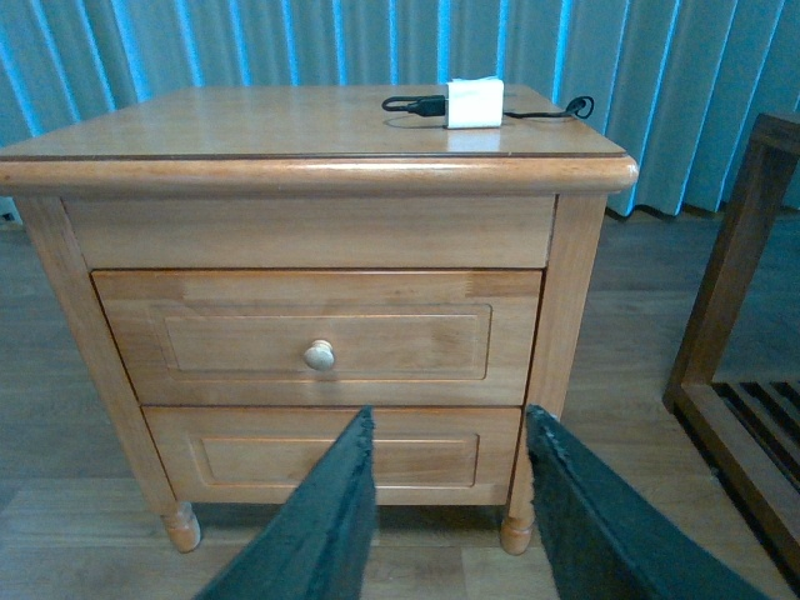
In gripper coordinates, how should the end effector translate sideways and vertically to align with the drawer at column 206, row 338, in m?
The alignment correction needed for the drawer at column 206, row 338 in the gripper's own frame is 0.182 m to the left and 0.177 m down.
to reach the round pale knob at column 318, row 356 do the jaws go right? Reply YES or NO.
NO
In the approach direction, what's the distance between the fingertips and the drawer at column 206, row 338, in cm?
That'd be 29.2 cm.
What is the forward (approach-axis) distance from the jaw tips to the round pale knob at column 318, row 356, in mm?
It's 274 mm.
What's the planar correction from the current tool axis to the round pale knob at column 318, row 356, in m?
Go 0.081 m to the left and 0.183 m down.
